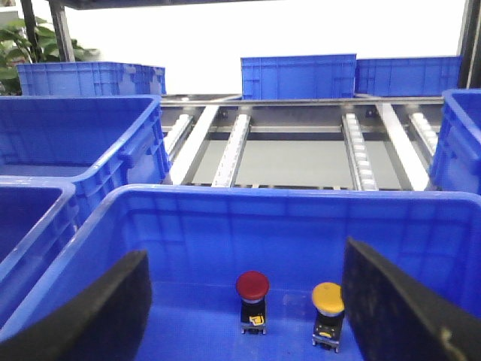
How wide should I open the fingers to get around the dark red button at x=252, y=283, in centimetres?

About 3.8 cm.

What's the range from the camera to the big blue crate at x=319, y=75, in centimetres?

About 141.1 cm.

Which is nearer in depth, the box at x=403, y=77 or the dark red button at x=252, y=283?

The dark red button.

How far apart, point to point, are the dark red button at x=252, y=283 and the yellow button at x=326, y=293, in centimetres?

About 8.3 cm.

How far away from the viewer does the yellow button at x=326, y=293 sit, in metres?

About 0.407 m.

